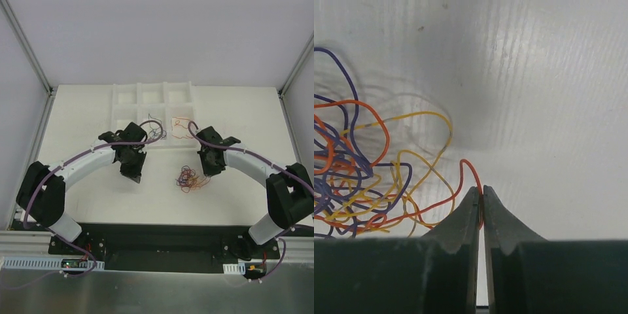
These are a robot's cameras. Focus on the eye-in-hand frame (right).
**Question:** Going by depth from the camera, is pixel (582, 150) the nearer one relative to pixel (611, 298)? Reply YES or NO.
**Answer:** NO

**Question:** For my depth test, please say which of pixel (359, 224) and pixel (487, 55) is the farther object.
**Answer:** pixel (359, 224)

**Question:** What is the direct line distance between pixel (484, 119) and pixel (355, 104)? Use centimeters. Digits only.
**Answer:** 7.6

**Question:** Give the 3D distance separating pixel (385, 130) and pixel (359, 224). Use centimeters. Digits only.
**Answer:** 8.0

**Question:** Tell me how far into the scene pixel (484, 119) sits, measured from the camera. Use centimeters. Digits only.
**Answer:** 16.2

